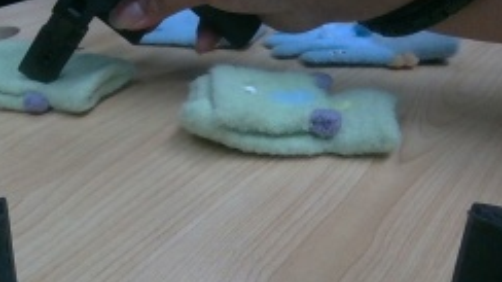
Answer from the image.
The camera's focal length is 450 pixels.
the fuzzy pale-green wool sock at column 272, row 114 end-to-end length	4 inches
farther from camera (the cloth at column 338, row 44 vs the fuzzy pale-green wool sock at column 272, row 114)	the cloth
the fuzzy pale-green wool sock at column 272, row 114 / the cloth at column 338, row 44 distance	6 inches
